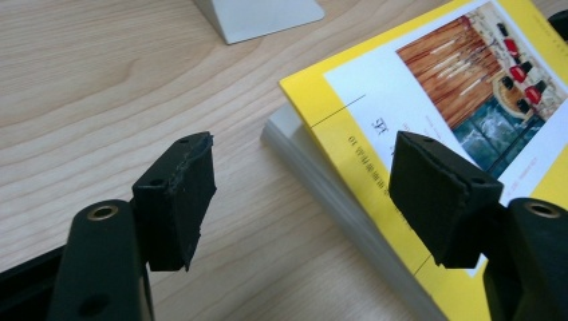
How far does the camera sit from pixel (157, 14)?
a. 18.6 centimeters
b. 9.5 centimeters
a
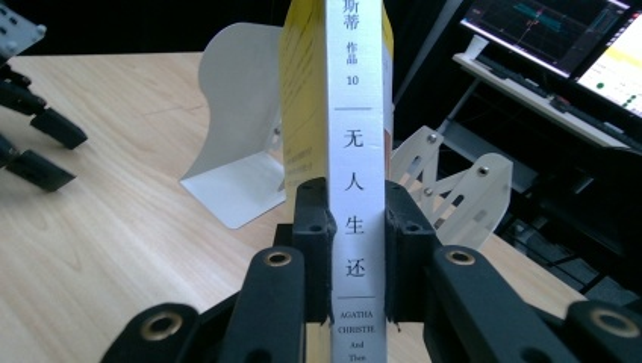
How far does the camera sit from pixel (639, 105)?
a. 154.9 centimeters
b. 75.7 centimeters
a
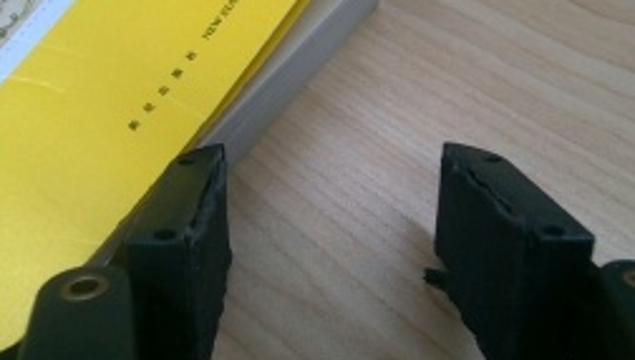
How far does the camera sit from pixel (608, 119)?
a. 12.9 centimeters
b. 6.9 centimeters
a
